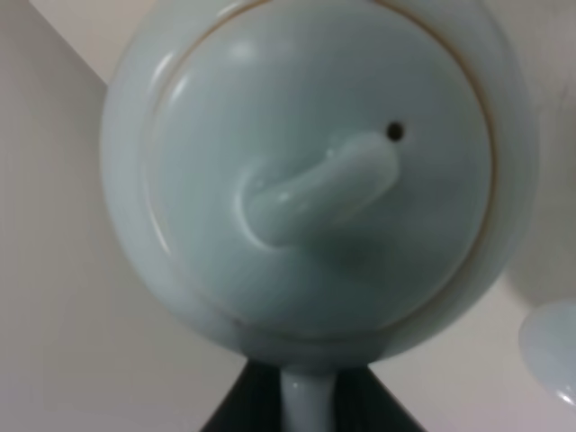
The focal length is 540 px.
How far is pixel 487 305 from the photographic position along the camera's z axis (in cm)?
24.4

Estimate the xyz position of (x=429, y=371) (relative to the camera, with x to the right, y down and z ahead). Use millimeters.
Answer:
(77, 85, 311)

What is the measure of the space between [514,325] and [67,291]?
30.7 cm

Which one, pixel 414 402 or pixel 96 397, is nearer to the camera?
pixel 414 402

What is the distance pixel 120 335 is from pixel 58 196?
0.109 meters

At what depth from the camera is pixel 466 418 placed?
1.046 ft

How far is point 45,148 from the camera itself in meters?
0.397

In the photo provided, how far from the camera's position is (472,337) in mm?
267

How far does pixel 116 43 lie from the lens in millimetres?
312

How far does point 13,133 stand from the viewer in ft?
1.314

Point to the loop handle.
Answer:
(303, 396)

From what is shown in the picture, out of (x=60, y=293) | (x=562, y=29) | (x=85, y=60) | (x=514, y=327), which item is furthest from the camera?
(x=60, y=293)

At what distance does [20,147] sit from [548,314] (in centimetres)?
37.0

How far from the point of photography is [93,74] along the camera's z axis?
1.139 feet

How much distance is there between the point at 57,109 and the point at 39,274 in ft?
0.395

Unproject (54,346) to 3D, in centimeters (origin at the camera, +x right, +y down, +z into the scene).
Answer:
(-17.6, 9.3, 40.6)

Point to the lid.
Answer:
(315, 180)

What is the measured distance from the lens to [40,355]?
16.09 inches

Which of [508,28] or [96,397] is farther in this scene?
[96,397]
